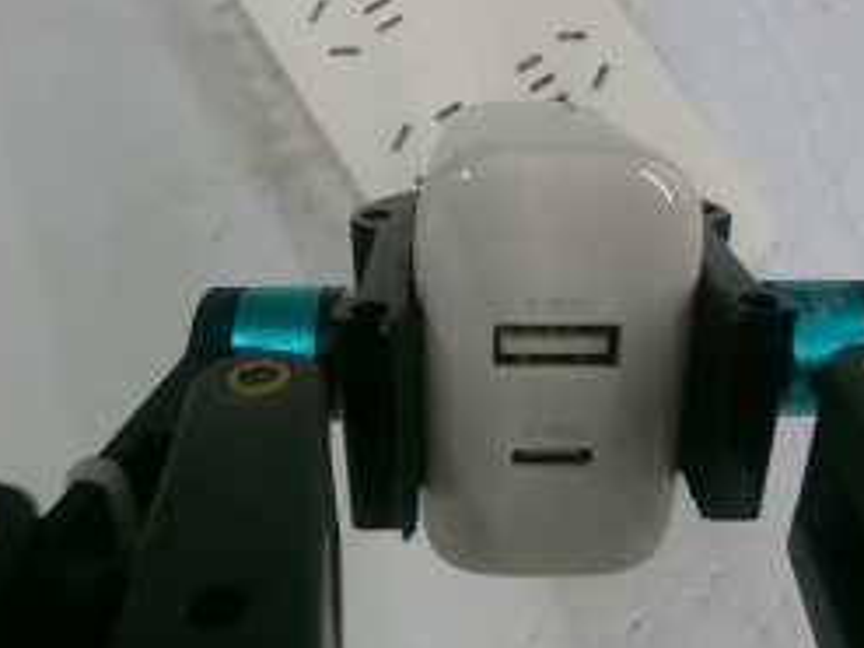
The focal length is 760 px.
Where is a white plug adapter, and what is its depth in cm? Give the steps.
Pixel: (557, 211)
Opposite edges: (425, 338), (687, 338)
Span in pixels = 687 - 425 = 262 px
Physical span ~ 3.2 cm
Depth = focal length * physical span / span in pixels = 760 * 3.2 / 262 = 9.3 cm
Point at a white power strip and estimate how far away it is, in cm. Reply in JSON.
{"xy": [428, 1], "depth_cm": 20.4}
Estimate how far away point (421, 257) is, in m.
0.091
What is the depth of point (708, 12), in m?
0.239
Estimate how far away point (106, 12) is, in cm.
23.2
